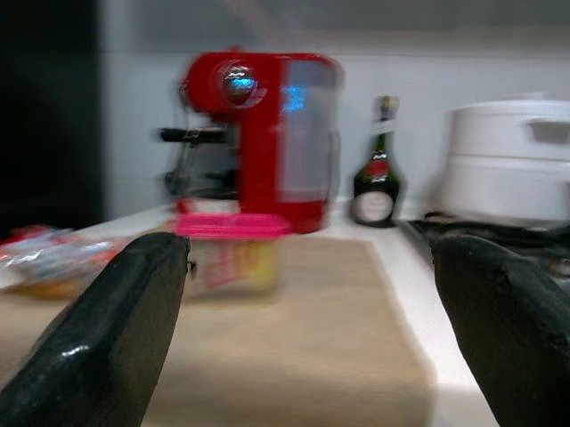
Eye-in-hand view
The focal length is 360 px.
The spot at column 446, row 155 appears at a camera distance of 0.58 m.
Of the spot at column 370, row 379 and the spot at column 488, row 398, the one nearer the lens is the spot at column 488, row 398.
The spot at column 449, row 246 lies at roughly 0.09 m from the camera.
Along the camera's viewing axis, the spot at column 125, row 56 is 0.83 m out.
Weighing the spot at column 165, row 19 against the spot at column 510, row 192 for camera distance, the nearer is the spot at column 510, row 192.
As the crow flies, the spot at column 370, row 379 to the spot at column 165, row 19 is 0.86 m.
Straight-line distance, the spot at column 125, row 56 to the spot at column 446, row 155: 0.73 m.
